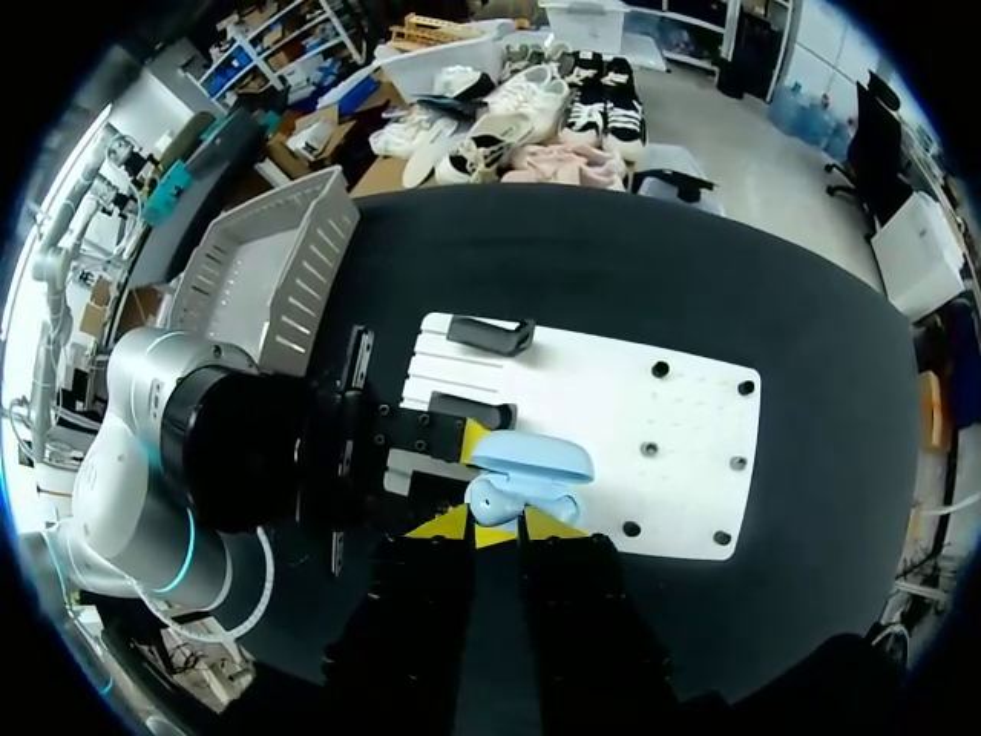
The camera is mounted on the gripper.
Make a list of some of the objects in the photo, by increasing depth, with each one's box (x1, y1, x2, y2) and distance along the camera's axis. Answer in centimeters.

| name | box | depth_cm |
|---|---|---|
| white plastic board | [402, 313, 762, 560] | 21.5 |
| gray plastic basket | [167, 167, 359, 376] | 36.9 |
| white sneaker | [435, 113, 533, 184] | 52.1 |
| white sneaker | [369, 106, 443, 158] | 64.6 |

